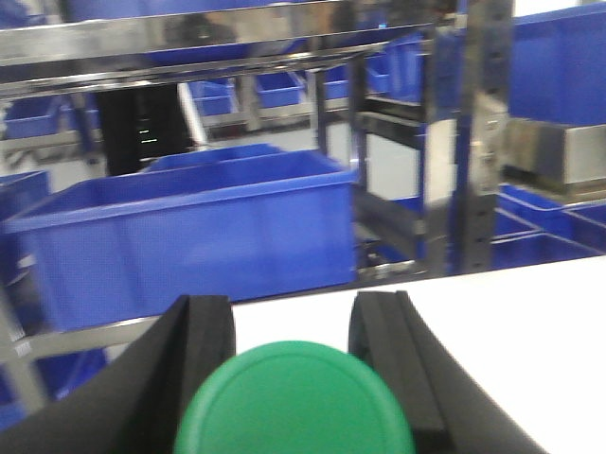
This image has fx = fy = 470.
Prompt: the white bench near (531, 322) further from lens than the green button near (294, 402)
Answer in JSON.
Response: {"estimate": true}

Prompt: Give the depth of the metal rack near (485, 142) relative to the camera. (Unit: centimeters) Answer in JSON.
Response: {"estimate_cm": 69.6}

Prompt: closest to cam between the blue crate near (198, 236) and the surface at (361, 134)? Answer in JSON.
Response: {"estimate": "blue crate near (198, 236)"}

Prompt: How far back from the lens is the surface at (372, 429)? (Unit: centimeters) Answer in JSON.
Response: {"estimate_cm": 7.1}

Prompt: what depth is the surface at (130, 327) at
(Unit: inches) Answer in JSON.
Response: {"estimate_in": 25.9}

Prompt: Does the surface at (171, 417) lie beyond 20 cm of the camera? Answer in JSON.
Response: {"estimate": false}

